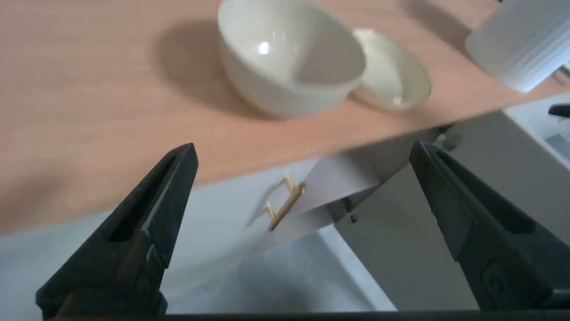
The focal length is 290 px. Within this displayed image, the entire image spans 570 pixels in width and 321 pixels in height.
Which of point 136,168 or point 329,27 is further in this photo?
point 329,27

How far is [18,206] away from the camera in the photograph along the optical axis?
175mm

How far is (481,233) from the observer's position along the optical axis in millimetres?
84

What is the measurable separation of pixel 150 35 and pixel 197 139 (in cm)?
14.8

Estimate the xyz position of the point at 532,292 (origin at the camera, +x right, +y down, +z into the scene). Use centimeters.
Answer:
(5.8, 3.0, 6.8)

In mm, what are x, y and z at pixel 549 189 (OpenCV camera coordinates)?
(457, 44, 496)

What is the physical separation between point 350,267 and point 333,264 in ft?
0.234

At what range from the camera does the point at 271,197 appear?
0.419m

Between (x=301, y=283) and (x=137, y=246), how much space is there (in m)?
0.992

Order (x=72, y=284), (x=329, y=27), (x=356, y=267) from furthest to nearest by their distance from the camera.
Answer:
(x=356, y=267)
(x=329, y=27)
(x=72, y=284)

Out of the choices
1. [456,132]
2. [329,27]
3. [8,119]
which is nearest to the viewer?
[8,119]

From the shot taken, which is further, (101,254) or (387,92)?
(387,92)

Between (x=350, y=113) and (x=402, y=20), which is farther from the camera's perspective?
(x=402, y=20)

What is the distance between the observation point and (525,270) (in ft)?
0.228

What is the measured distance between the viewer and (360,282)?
106.8 centimetres

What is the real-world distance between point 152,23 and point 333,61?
0.673 ft

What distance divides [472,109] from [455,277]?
1.467 ft

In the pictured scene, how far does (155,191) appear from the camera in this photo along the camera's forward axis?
9.7 centimetres

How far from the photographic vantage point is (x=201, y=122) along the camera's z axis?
26.0 cm

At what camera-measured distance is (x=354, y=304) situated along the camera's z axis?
1020 mm

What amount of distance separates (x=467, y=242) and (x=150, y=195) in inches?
4.07

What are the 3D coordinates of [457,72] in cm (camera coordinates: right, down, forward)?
(31.2, -16.5, 52.0)

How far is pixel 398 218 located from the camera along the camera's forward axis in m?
0.769
